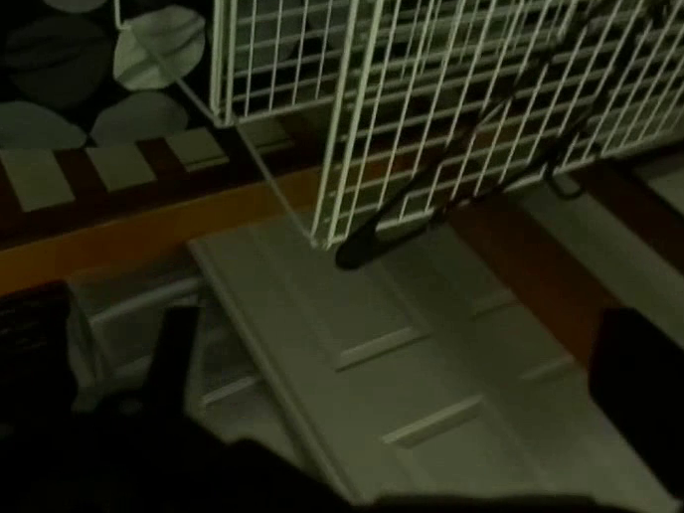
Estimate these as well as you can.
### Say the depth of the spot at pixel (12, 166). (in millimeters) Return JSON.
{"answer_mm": 813}

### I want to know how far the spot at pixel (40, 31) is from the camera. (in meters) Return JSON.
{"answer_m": 0.717}

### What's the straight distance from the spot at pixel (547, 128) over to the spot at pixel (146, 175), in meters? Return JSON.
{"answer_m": 0.448}

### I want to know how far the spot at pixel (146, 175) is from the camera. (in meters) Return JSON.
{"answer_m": 0.850}

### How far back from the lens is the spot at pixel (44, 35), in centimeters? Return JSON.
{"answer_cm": 72.1}

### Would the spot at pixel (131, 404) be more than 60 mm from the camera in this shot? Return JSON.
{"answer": true}

